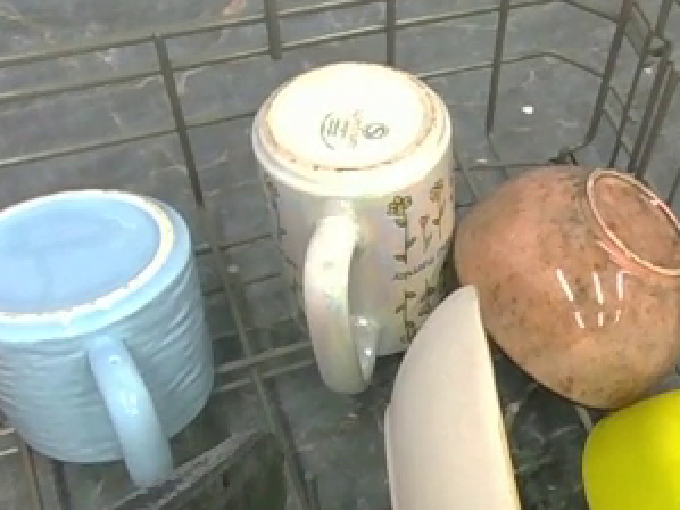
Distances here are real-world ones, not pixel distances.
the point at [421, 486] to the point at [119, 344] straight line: 0.177 meters
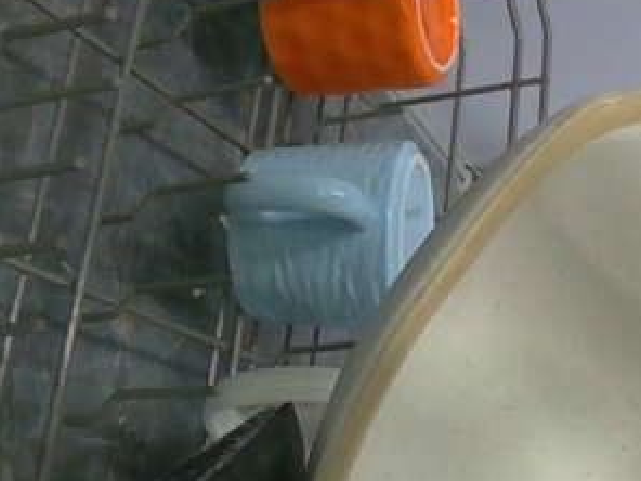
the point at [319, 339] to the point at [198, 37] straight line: 0.194 meters
